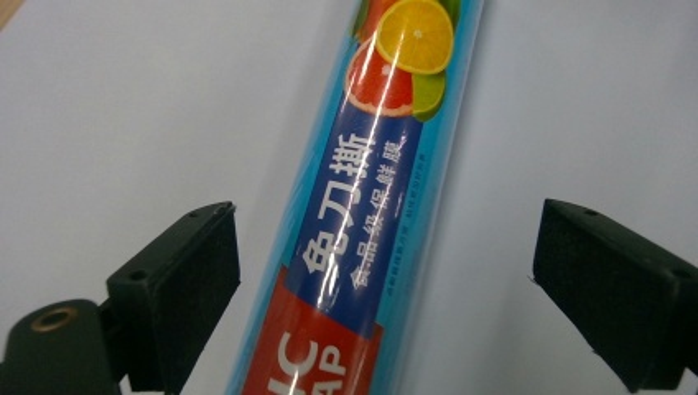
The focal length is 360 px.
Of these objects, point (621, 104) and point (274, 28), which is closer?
point (621, 104)

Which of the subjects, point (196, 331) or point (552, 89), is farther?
point (552, 89)

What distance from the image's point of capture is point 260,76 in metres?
0.200

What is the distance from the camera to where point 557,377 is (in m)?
0.146

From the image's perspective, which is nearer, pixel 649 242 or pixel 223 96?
pixel 649 242

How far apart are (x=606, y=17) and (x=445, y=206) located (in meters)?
0.130

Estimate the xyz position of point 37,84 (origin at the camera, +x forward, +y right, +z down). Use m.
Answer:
(0.222, -0.195, -0.071)

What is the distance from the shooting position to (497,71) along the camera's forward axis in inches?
7.15

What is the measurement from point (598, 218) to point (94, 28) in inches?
11.31

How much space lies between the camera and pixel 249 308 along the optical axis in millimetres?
170

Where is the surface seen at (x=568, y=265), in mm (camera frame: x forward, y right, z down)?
(85, 52, 16)

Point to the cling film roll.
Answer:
[362, 216]

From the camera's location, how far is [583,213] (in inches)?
3.35

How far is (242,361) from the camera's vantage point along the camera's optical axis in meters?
0.117

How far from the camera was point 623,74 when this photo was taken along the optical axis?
172mm

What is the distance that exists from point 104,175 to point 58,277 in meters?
0.058

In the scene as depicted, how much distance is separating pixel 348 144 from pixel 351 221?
0.088ft

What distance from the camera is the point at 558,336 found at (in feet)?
0.489
